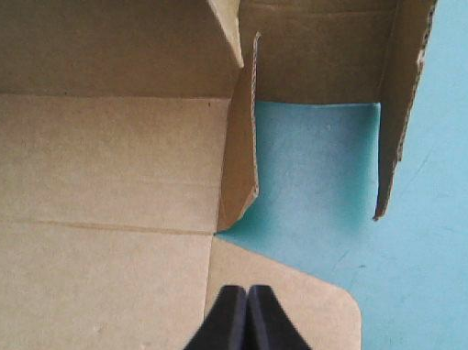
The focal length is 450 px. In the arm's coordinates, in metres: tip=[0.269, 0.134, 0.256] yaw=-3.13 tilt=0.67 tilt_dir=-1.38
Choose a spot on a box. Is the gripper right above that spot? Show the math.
Box: at (101, 130)
Where the gripper would land: (278, 329)
Error right in the picture ≈ -0.127 m
Error up in the picture ≈ 0.138 m
Picture right, in the arm's axes = (cos(yaw), sin(yaw)) = (cos(-3.13), sin(-3.13)) = (-1.000, -0.012)
Picture up, in the arm's axes = (-sin(yaw), cos(yaw)) = (0.012, -1.000)
Move = error right × picture right + error up × picture up = -0.127 × (-1.000, -0.012) + 0.138 × (0.012, -1.000) = (0.129, -0.136) m
Target = tip + move = (0.269, 0.134) + (0.129, -0.136) = (0.398, -0.002) m
Distance to move = √(0.129² + (-0.136)²) = 0.187 m
Lined up (within 0.02 m)? 0.187 ≥ 0.02, so no
